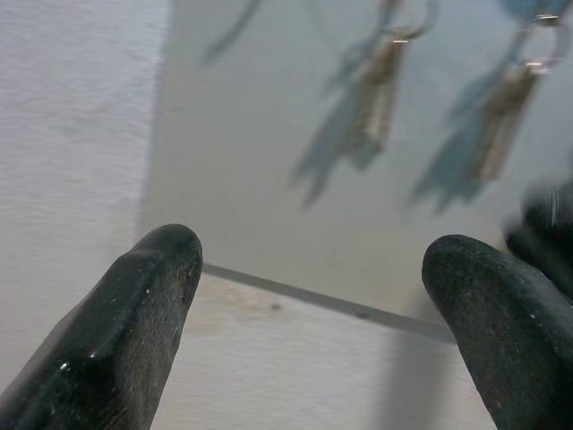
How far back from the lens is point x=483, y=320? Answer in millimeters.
Roughly 77 millimeters from the viewpoint.
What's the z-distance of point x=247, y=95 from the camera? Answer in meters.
0.192 meters from the camera.
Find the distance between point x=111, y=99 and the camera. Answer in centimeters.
About 20.1 centimeters from the camera.
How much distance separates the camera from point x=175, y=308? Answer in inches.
About 3.3 inches.
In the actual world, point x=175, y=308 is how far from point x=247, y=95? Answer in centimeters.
Approximately 13.9 centimeters.
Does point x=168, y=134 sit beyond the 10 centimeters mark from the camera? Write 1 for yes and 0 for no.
1
